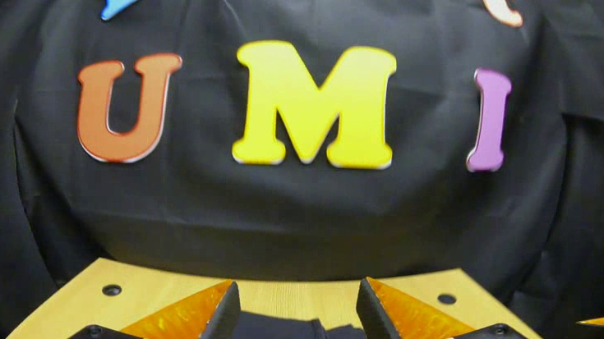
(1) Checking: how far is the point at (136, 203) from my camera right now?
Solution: About 510 mm.
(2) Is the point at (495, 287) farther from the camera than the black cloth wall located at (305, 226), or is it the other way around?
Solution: The point at (495, 287), by depth.
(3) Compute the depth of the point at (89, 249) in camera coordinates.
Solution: The depth is 541 mm.
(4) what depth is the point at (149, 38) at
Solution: Looks like 486 mm.
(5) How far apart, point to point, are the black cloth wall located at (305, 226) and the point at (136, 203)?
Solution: ~388 mm
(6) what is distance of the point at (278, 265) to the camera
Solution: It's about 573 mm away.
